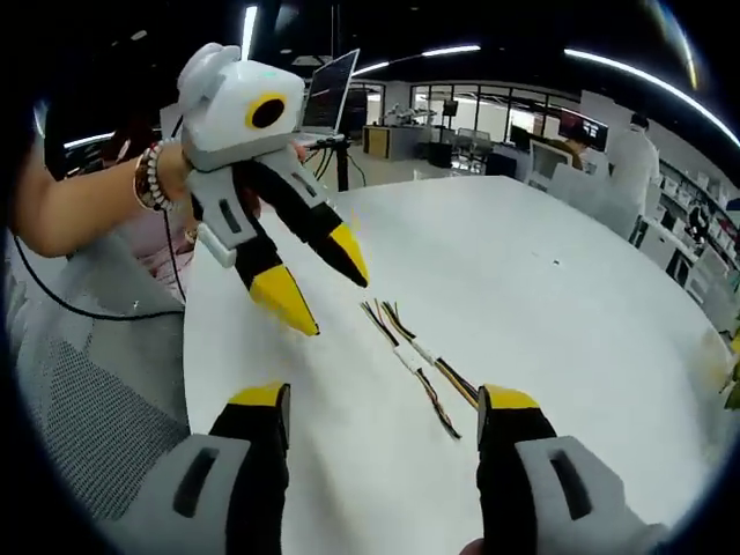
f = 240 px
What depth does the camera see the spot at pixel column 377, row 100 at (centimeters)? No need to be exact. 508
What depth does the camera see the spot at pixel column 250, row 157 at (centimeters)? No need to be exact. 14
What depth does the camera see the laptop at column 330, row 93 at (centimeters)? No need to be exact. 52
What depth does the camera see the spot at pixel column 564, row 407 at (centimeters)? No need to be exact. 17
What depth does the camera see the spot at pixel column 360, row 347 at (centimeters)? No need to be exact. 24
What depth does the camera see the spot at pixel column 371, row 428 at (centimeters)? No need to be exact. 18
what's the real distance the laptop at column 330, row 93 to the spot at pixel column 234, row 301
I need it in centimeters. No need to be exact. 59
